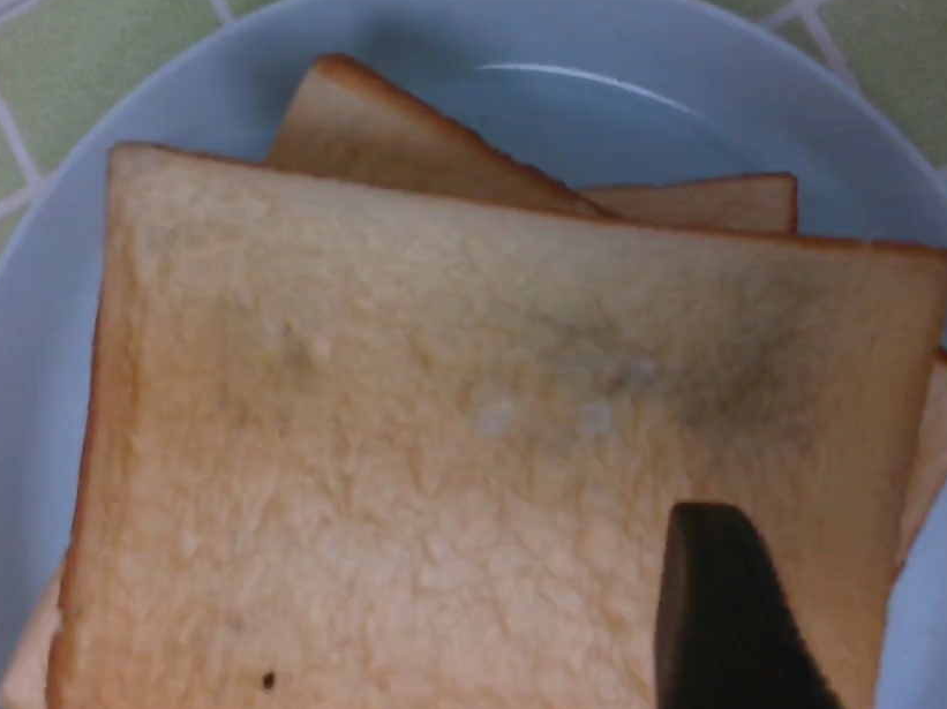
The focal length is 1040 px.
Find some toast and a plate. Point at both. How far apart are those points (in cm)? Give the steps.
Toast: at (411, 425), depth ≈ 15.3 cm
Plate: at (616, 80), depth ≈ 18.7 cm
Offset in the image plane ≈ 6.8 cm
Depth offset = 18.7 − 15.3 = 3.4 cm
Straight-line distance = √(offset in the image plane² + depth offset²) = √(6.8² + 3.4²) = 7.6 cm
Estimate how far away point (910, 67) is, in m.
0.192
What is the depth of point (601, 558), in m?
0.152
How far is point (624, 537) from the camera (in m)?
0.152
